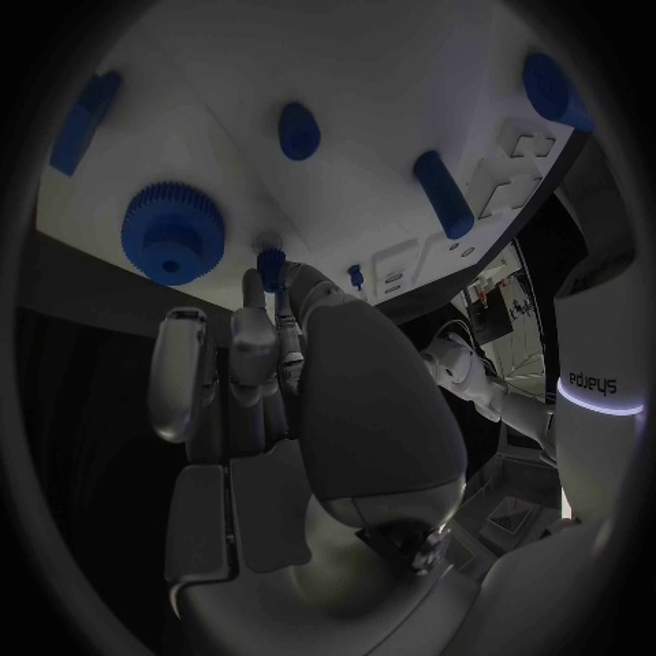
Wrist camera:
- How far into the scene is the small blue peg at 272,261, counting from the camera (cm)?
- The distance between the lens and the small blue peg at 272,261 is 13 centimeters.
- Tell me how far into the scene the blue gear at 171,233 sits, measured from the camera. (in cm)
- The camera is separated from the blue gear at 171,233 by 7 centimeters.
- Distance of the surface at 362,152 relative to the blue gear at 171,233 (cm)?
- From the blue gear at 171,233 to the surface at 362,152 it is 10 centimeters.
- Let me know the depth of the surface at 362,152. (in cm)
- The range from the camera to the surface at 362,152 is 7 centimeters.
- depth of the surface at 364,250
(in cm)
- The photo places the surface at 364,250 at a depth of 17 centimeters.
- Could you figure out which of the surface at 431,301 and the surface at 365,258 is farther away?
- Of the surface at 431,301 and the surface at 365,258, the more remote from the camera is the surface at 431,301.
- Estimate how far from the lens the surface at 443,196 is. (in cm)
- Along the camera's viewing axis, the surface at 443,196 is 7 centimeters out.
